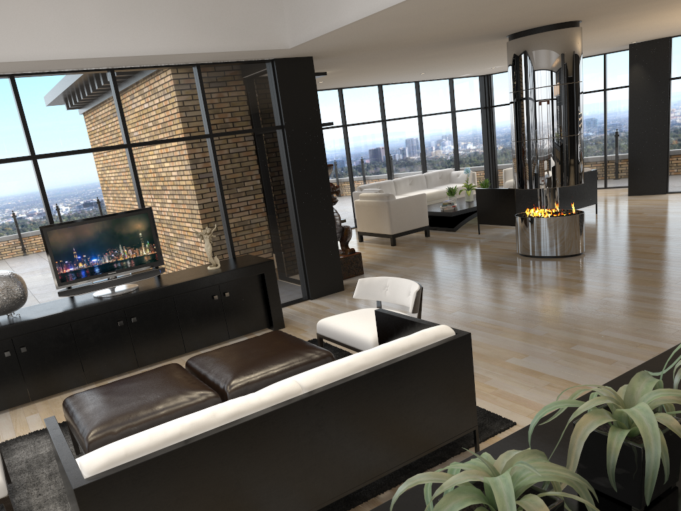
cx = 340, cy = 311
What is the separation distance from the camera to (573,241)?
737 centimetres

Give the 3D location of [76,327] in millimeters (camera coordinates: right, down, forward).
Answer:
(-2307, 133, 5137)

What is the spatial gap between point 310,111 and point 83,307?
3.35 meters

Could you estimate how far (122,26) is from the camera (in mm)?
4981

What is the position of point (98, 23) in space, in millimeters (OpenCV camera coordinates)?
(-2010, -2395, 4882)

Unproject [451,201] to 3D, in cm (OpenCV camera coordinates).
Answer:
(195, -193, 1033)

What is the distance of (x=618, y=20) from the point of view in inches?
284

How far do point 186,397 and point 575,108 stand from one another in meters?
5.80

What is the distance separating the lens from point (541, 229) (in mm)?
7464

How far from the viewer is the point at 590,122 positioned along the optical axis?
12.5 meters

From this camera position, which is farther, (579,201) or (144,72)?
(579,201)

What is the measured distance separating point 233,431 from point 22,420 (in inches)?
124

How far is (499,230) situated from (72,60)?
6959 mm

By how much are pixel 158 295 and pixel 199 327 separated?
0.56 metres

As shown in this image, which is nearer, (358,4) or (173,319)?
(358,4)

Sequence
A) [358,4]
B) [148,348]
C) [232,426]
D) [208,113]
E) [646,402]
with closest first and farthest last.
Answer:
1. [646,402]
2. [232,426]
3. [358,4]
4. [148,348]
5. [208,113]

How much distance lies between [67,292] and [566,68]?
233 inches

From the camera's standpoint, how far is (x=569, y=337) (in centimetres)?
488

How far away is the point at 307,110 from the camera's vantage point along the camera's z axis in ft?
21.9

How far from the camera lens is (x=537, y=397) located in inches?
155

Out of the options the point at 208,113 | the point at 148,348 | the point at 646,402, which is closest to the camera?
the point at 646,402

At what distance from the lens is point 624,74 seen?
1192 cm
